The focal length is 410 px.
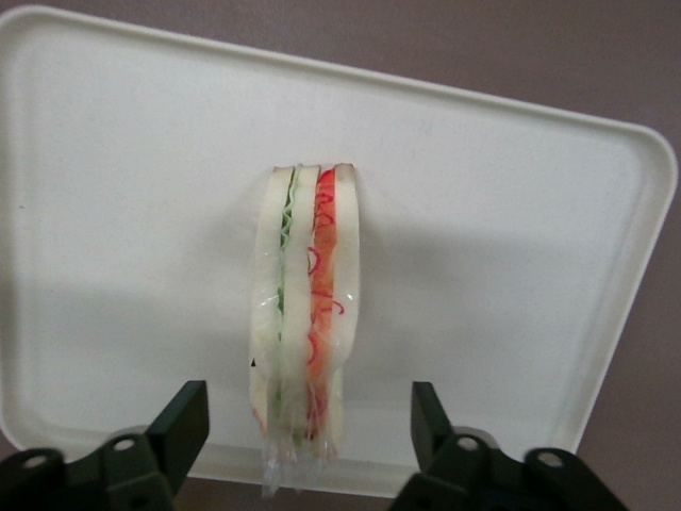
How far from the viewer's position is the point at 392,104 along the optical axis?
22.7cm

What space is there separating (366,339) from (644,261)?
17.9 centimetres

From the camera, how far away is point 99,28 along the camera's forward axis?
210 mm

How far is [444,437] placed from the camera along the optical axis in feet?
0.375

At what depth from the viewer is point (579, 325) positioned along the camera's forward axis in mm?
268

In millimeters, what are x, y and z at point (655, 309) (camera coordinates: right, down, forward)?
(205, 32, 268)

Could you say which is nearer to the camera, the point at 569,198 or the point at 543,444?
the point at 569,198

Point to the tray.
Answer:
(511, 267)

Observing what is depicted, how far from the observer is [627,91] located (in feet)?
0.757

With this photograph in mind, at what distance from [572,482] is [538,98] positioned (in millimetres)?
205

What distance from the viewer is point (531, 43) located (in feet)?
0.729

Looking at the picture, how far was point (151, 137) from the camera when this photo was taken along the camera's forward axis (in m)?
0.227

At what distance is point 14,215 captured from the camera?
0.767 ft

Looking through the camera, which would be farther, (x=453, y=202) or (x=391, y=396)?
(x=391, y=396)

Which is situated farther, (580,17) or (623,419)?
(623,419)

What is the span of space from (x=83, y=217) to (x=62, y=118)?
2.13 inches

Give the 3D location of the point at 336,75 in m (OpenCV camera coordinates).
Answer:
(-0.004, -0.100, 0.222)

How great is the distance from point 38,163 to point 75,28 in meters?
0.074
